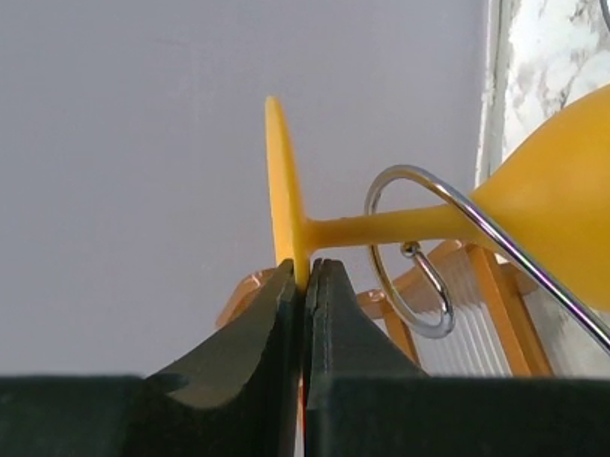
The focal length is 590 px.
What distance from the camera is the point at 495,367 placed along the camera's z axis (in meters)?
0.490

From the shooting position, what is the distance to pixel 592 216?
147 mm

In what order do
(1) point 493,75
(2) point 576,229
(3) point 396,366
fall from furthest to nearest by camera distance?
(1) point 493,75, (2) point 576,229, (3) point 396,366

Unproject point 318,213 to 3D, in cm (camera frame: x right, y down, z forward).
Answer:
(1.3, -1.5, 56.5)

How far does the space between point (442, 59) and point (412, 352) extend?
30.3 cm

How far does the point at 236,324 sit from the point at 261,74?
44.8 centimetres

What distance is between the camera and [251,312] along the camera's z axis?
10.7cm

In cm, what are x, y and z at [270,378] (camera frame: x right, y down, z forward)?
(-0.5, 2.0, 8.1)

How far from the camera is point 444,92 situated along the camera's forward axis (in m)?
0.601

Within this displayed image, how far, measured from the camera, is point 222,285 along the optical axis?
1.761ft

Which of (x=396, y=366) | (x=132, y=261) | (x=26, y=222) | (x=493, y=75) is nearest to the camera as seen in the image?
(x=396, y=366)

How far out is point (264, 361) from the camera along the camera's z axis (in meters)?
0.085

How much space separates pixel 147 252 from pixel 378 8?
313mm

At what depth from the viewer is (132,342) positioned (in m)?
0.512

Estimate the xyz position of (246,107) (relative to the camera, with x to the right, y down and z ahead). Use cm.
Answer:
(-5.1, -10.8, 52.0)

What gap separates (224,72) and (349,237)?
385 millimetres

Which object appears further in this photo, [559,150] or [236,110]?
[236,110]

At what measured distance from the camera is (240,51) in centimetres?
51.1

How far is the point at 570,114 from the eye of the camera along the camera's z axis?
164 millimetres

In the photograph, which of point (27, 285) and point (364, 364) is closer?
point (364, 364)

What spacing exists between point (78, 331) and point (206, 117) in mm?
206

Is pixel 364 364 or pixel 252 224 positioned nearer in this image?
pixel 364 364

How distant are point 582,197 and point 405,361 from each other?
88 mm
